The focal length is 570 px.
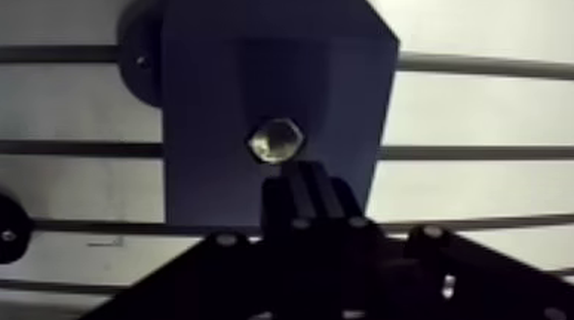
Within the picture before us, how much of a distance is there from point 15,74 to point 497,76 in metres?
0.231

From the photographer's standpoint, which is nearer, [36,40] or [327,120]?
[327,120]

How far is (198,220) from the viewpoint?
204 millimetres

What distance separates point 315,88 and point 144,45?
8.5 centimetres

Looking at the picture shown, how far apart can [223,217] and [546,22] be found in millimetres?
182

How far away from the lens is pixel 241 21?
0.584ft

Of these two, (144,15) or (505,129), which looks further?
(505,129)

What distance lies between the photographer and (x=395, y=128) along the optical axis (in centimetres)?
27.7

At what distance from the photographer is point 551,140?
0.296 m

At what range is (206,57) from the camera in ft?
0.558

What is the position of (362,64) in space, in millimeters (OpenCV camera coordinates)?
(24, -30, 179)

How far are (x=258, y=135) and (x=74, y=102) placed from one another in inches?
4.28

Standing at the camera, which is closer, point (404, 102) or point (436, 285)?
point (436, 285)

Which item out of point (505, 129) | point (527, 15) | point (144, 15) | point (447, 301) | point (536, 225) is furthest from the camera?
point (536, 225)

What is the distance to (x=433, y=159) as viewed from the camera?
0.962 feet

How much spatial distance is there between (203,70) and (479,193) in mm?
199

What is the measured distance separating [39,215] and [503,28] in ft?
0.834

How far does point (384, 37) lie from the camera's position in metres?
0.177

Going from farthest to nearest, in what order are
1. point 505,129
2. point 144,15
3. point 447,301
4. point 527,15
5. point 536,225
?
point 536,225, point 505,129, point 527,15, point 144,15, point 447,301

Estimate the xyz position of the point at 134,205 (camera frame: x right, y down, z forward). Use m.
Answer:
(-0.078, 0.024, 0.284)

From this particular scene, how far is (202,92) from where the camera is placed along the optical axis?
177 mm

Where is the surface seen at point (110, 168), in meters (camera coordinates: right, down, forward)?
(-0.086, 0.004, 0.270)

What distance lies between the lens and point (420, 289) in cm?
10.9
